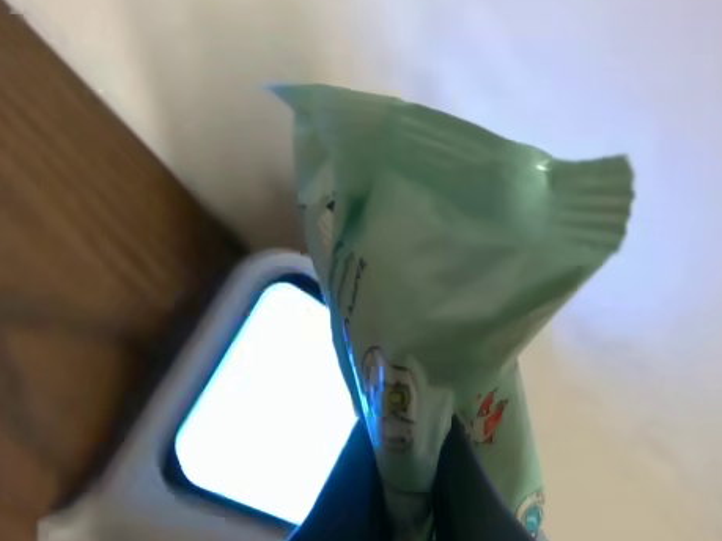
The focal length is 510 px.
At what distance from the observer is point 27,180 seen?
22.9 cm

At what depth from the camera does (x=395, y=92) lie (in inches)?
7.73

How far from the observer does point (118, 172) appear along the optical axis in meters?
0.257

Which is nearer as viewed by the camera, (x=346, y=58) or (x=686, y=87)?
(x=686, y=87)

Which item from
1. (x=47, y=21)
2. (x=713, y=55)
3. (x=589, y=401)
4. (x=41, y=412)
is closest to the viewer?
(x=713, y=55)

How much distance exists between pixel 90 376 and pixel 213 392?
0.264 ft

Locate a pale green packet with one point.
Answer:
(433, 257)

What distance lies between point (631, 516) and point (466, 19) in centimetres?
34.0

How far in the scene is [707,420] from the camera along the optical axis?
0.249 meters

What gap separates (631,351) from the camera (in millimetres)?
238

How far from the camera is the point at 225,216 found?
0.286m

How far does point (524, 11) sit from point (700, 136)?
0.236 feet

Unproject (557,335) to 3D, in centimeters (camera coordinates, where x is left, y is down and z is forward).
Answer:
(-9.9, 3.3, 25.0)

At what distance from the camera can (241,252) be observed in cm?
29.4

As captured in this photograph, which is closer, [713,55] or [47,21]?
[713,55]

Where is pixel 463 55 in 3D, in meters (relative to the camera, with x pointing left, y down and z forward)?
(-0.036, -0.076, 0.177)

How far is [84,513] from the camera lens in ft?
0.542

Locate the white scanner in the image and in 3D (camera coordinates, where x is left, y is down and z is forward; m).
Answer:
(136, 477), at (0.070, 0.065, 0.165)

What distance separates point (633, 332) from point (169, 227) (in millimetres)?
234
